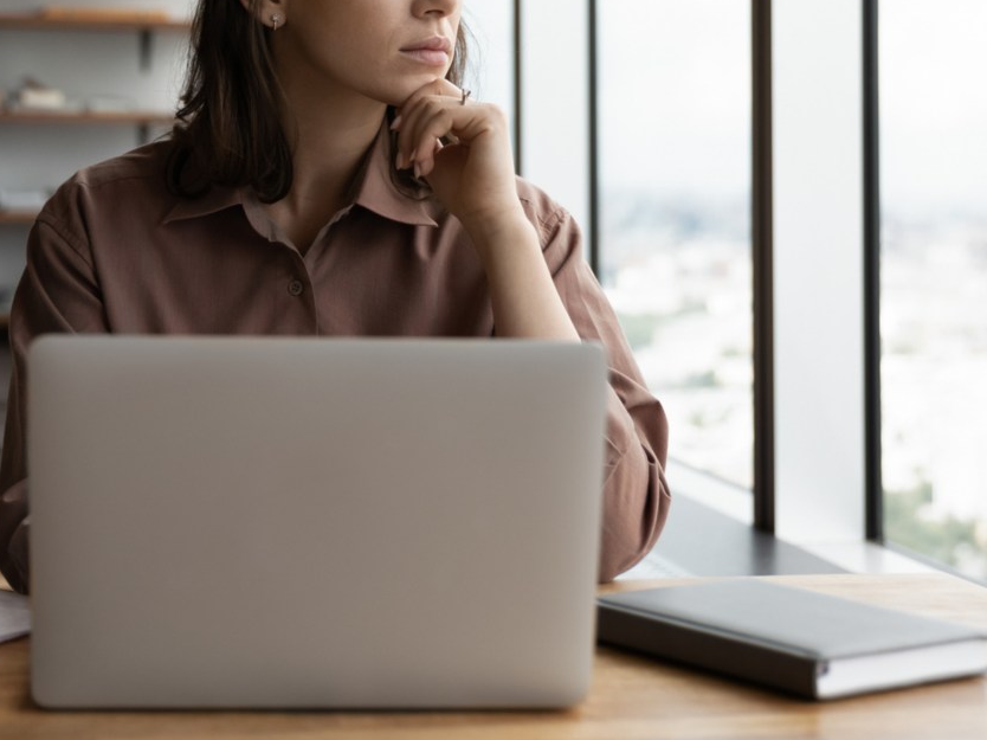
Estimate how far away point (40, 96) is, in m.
5.398
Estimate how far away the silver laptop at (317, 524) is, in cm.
87.2
